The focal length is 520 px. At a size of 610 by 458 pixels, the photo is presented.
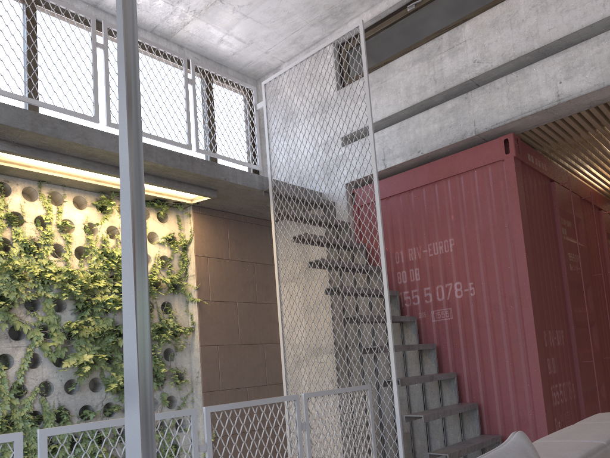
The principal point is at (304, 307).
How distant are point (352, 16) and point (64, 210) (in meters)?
3.86

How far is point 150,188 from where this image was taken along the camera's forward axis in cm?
523

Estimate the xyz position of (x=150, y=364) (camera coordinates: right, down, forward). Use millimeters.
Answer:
(-514, 187, 1738)

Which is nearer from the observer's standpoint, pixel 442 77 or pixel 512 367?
pixel 512 367

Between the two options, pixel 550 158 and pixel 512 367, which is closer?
pixel 512 367

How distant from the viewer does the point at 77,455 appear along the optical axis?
4.79 metres

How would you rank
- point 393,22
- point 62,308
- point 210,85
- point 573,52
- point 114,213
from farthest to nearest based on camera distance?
point 210,85 → point 393,22 → point 114,213 → point 62,308 → point 573,52

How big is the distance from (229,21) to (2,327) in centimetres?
409

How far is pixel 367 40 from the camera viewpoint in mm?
6005

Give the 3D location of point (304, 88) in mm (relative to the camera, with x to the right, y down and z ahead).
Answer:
(-11, -2744, 6546)

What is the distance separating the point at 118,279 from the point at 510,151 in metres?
4.01

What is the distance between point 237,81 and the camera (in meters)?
5.50

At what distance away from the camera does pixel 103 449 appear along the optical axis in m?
4.80

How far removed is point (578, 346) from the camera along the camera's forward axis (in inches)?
218

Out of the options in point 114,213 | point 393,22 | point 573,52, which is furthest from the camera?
point 393,22

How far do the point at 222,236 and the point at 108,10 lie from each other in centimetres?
265

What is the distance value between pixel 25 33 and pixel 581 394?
6499 mm

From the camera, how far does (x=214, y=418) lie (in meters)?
5.72

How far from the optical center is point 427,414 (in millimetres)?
4226

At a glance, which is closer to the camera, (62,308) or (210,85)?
(62,308)

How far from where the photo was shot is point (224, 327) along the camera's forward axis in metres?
5.98

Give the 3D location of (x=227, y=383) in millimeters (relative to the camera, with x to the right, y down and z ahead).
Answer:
(-873, 858, 5910)

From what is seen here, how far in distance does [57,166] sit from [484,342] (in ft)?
13.7
